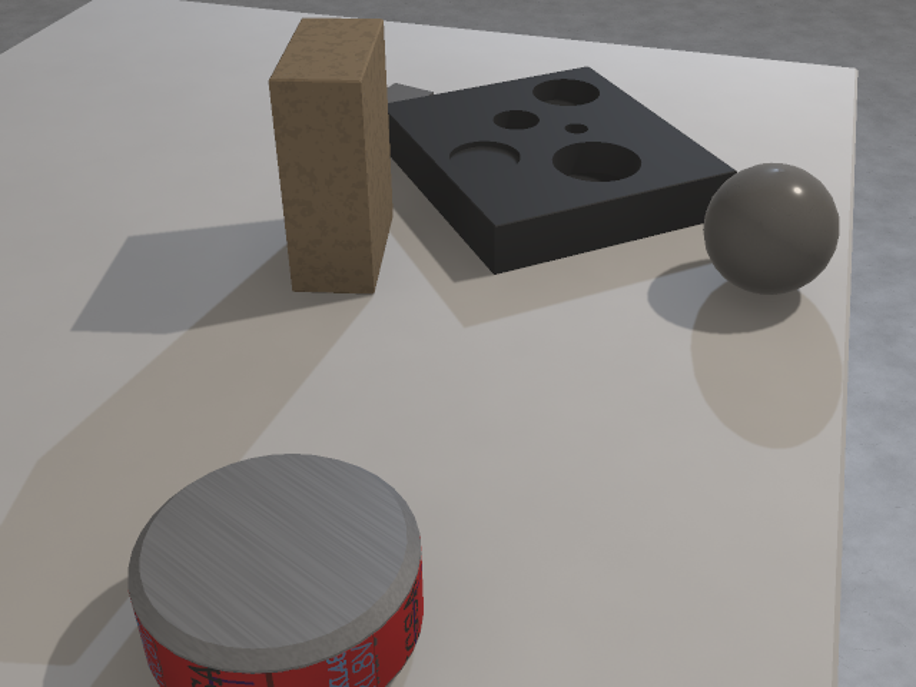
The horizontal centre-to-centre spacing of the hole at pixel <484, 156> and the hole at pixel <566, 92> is 0.091 m.
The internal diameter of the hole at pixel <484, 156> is 0.035 m.
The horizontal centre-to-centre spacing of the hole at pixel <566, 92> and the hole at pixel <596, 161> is 0.084 m.
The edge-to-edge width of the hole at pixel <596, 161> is 0.043 m.
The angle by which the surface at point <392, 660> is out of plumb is 0 deg.
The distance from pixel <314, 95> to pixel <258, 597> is 0.214 m.
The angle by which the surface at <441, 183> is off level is 89 deg.
